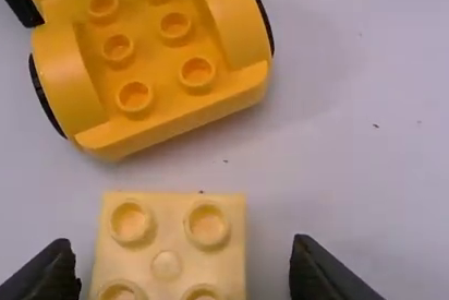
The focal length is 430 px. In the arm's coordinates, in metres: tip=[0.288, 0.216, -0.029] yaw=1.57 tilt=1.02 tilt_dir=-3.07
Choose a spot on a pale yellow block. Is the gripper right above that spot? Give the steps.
Pale yellow block: pixel (169, 266)
Where the gripper would land: (183, 261)
Error right in the image ≈ -0.002 m
Error up in the image ≈ -0.003 m
Image right, in the arm's axes = (cos(yaw), sin(yaw)) = (cos(1.57), sin(1.57)) = (0.001, 1.000)
Image up, in the arm's axes = (-sin(yaw), cos(yaw)) = (-1.000, 0.001)
Move = error right · image right + error up · image up = -0.002 · (0.001, 1.000) + (-0.003) · (-1.000, 0.001) = (0.003, -0.002) m
Target = tip + move = (0.288, 0.216) + (0.003, -0.002) = (0.291, 0.214) m
Distance to move = √(0.003² + (-0.002)²) = 0.004 m
Lined up (within 0.02 m)? 0.004 < 0.02, so yes
